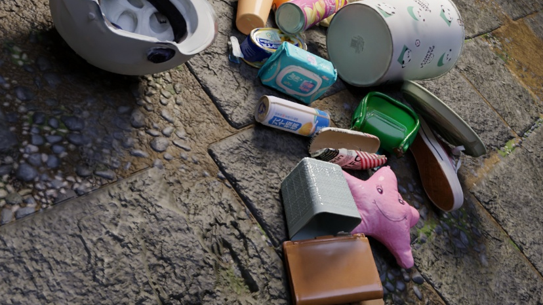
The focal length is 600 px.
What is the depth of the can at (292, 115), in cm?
108.8
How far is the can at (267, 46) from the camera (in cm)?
120.4
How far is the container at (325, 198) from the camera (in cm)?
95.6
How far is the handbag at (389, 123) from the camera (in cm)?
121.1
